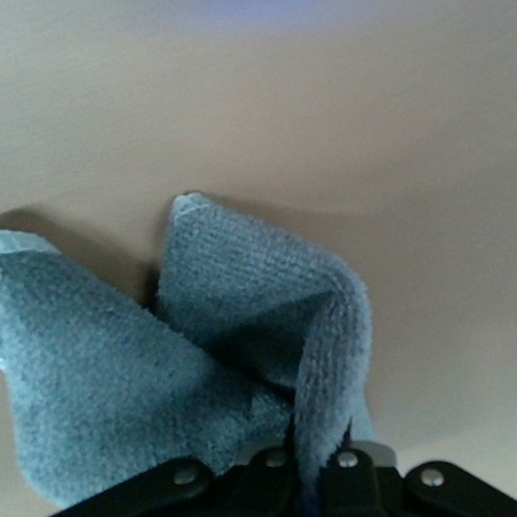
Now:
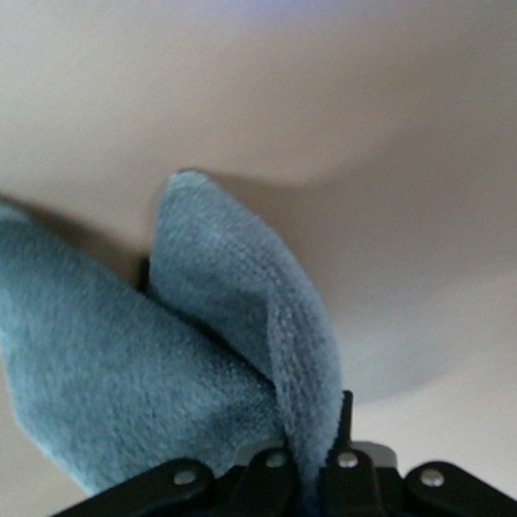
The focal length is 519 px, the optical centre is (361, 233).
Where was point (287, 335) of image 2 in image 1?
moved
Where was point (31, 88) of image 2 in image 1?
out of view
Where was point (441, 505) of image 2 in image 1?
on the gripper
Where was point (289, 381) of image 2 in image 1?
moved
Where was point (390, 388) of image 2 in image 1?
out of view
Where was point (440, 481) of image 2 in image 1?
on the gripper
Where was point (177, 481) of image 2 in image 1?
on the gripper
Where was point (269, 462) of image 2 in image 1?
on the gripper
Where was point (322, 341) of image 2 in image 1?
moved
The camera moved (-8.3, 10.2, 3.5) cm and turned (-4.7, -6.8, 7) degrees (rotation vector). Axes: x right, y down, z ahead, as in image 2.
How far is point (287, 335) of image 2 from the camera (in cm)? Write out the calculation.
Same point in image 1: it moved, so can't triangulate
Depth by eye ≈ 13.3 cm
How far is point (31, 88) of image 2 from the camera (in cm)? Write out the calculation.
Same point in image 1: out of view, so can't triangulate
Depth by eye ≈ 12.9 cm
